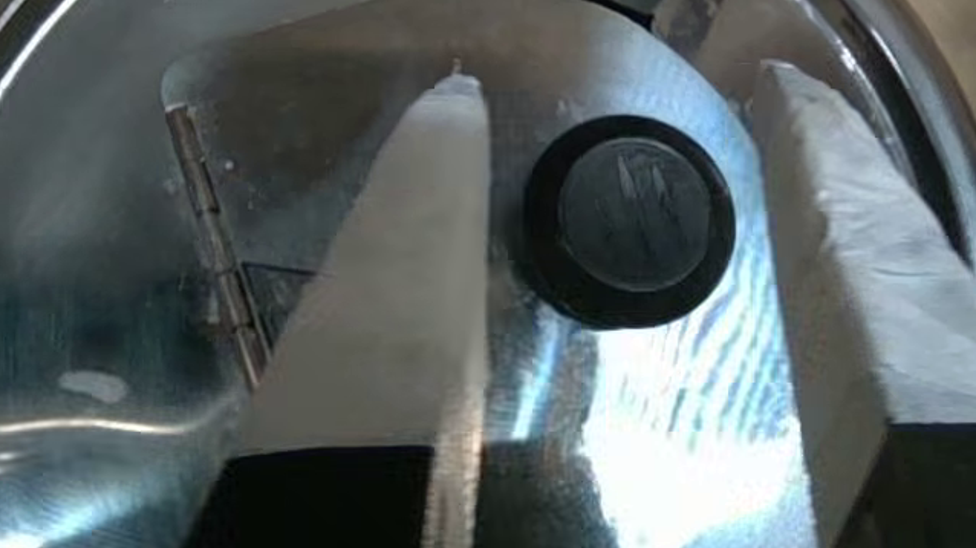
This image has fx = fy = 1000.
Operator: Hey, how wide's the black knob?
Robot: 1.7 inches
